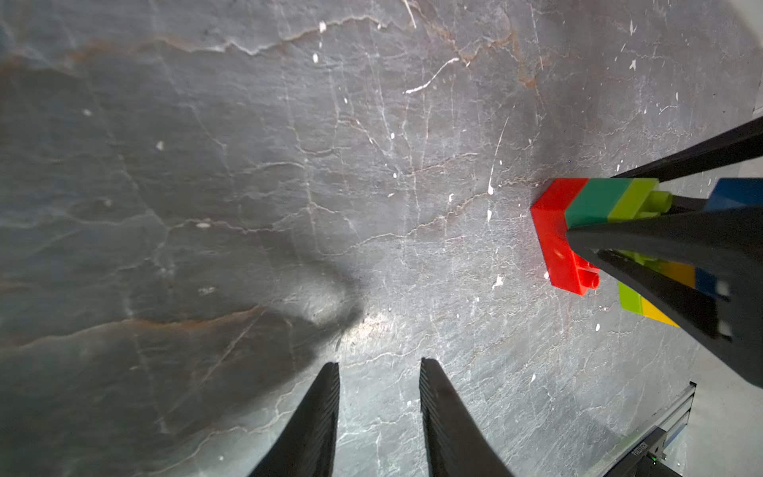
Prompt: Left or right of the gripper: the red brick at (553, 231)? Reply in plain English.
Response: To reach the red brick at (553, 231), the hand has to go right.

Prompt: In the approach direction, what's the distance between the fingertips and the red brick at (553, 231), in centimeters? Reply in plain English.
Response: To be level with the red brick at (553, 231), the gripper must still advance 7.9 centimeters.

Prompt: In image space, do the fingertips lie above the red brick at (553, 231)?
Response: No.

